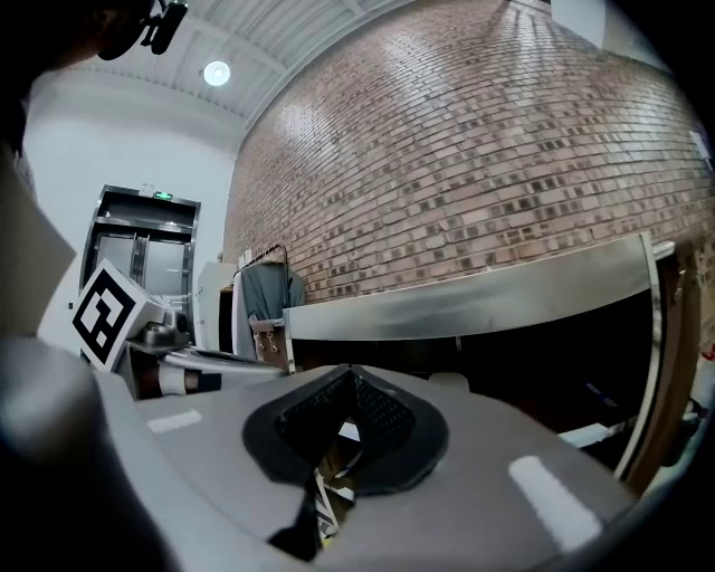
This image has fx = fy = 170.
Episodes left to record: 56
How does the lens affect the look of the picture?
Wide fisheye distortion with dark corners

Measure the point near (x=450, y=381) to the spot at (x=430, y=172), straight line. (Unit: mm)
About 873 mm.

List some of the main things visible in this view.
Brick wall, double doors, hanging clothes, black-and-white marker, ceiling light, metal-edged table

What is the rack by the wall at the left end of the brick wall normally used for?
It is normally used for hanging up clothes.

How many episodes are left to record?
56 episodes

